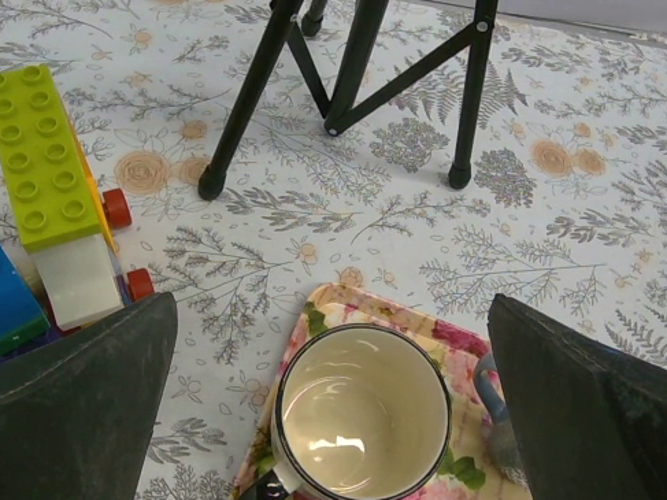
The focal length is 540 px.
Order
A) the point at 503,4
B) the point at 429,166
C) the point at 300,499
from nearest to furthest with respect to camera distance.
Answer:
the point at 300,499
the point at 429,166
the point at 503,4

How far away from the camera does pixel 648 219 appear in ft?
1.590

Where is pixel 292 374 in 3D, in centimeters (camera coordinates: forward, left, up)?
(27.6, 2.1, -6.4)

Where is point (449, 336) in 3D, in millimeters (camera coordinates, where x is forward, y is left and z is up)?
(382, -83, -61)

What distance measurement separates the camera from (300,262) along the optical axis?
0.396 meters

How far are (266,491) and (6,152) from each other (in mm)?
196

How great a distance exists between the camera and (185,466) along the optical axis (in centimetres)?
32.1

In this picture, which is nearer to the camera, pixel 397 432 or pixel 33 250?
pixel 33 250

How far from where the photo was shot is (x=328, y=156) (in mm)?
443

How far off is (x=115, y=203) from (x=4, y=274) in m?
0.139

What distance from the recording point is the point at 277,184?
422mm

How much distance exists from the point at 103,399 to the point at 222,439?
9.63 inches

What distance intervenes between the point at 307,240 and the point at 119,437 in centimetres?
29.7

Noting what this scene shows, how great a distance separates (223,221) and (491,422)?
9.30 inches

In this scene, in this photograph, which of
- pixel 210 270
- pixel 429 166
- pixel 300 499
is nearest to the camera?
pixel 300 499

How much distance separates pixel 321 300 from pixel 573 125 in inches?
12.74

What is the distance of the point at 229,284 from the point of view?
377 mm

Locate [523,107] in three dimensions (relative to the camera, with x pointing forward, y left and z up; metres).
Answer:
(0.516, -0.185, 0.138)

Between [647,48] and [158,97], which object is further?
[647,48]

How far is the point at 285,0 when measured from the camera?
0.926 ft

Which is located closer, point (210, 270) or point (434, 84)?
point (210, 270)

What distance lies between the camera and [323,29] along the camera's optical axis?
50.9 centimetres

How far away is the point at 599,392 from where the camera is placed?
8.9cm
